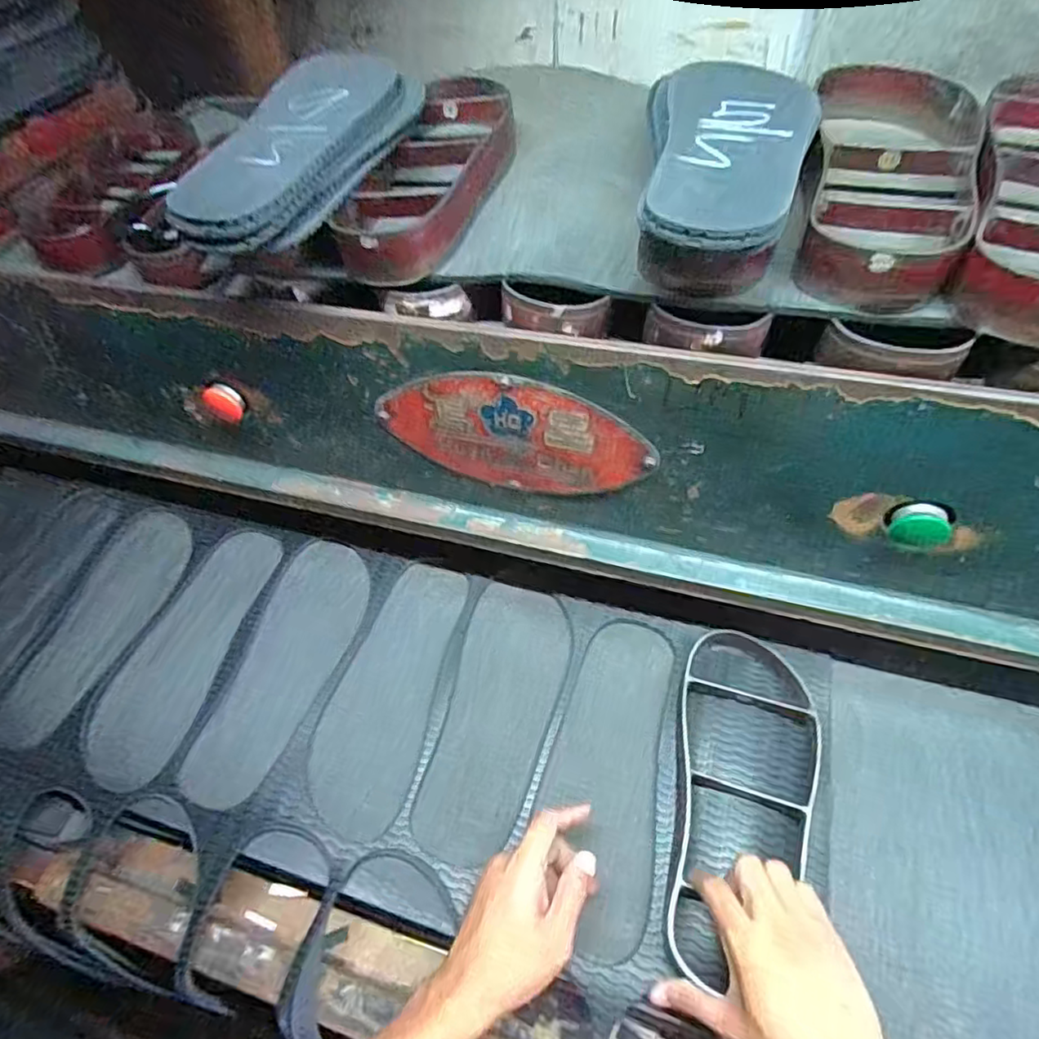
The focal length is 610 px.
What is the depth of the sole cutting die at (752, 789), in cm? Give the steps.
Opposite edges: (743, 633), (721, 992)
Real size ≈ 29.9 cm
Size in pixels = √((743 - 721)² + (992 - 633)²) = 360 px
Distance = focal length × real size / size in pixels = 610 × 29.9 / 360 = 50.7 cm
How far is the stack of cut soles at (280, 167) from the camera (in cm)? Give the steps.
Opposite edges: (199, 249), (389, 61)
Real size ≈ 20.1 cm
Size in pixels = √((389 - 199)² + (249 - 61)²) = 267 px
Distance = focal length × real size / size in pixels = 610 × 20.1 / 267 = 45.9 cm
